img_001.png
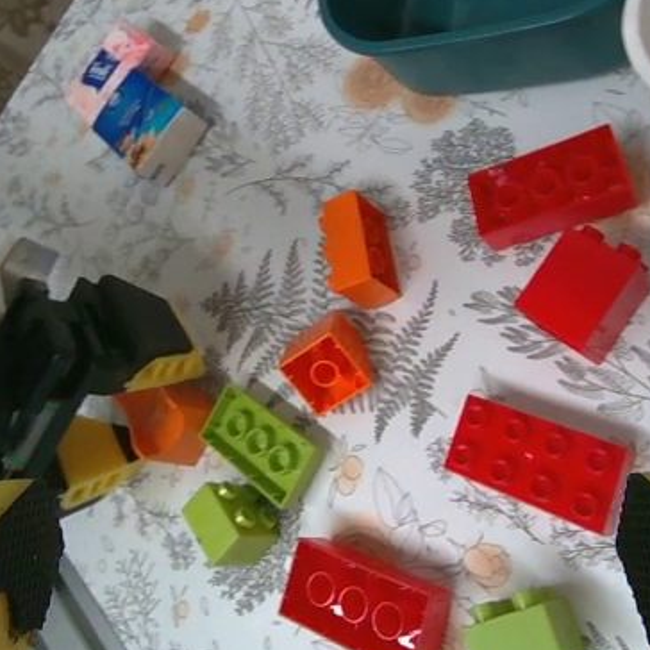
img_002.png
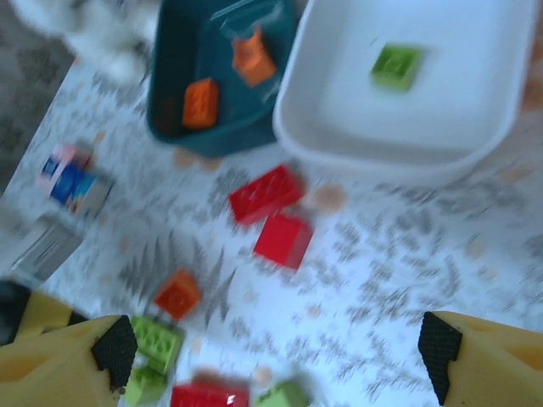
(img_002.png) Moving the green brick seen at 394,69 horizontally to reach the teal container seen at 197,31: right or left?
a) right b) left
b) left
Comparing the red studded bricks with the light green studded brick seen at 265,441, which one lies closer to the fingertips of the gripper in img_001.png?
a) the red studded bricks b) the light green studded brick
a) the red studded bricks
